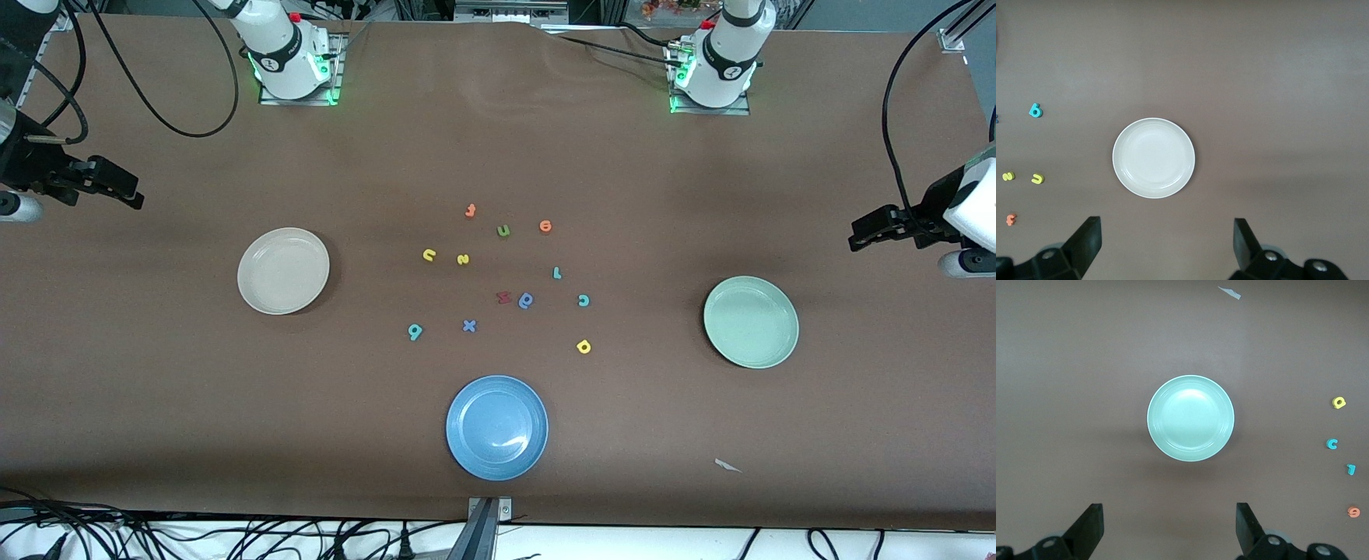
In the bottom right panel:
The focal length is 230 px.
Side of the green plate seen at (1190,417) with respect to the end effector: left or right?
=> right
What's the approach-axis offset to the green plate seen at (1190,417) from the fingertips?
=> 0.373 meters
